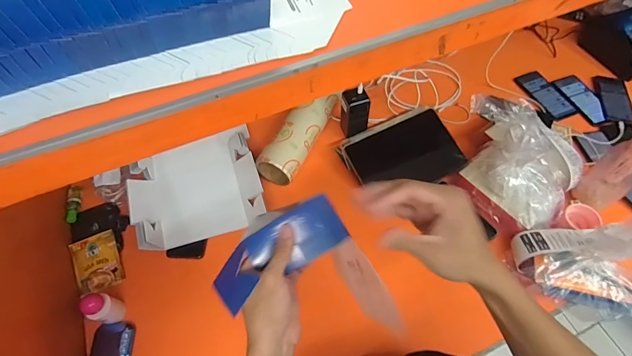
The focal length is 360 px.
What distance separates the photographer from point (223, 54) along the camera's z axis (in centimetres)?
45.7

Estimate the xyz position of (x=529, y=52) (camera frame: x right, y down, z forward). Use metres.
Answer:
(0.619, -0.361, 1.043)

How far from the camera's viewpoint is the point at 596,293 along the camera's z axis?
0.63 metres

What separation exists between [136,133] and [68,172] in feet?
0.33

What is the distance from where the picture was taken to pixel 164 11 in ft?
1.34

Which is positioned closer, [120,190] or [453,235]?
[453,235]

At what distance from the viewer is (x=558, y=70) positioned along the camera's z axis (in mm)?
1001

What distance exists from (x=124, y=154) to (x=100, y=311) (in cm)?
37.0

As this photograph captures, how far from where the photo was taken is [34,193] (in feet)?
1.45

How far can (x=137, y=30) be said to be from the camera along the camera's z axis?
16.56 inches

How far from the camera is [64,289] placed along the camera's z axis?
67.7 cm

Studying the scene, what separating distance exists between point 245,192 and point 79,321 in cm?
39.7

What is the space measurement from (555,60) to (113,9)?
1120 mm

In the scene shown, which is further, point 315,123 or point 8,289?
point 315,123

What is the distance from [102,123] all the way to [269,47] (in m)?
0.22

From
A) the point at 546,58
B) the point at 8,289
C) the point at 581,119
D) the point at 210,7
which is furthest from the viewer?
the point at 546,58

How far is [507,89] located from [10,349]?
1170 mm

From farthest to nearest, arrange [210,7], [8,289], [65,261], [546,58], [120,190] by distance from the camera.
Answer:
[546,58] > [120,190] > [65,261] > [8,289] > [210,7]

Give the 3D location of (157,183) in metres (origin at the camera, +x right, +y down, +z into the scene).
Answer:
(-0.356, 0.012, 0.807)

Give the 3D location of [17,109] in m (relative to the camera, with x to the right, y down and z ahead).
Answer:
(-0.348, -0.080, 0.421)

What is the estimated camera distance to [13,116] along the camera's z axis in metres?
0.42

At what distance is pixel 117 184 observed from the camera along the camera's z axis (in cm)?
82.9
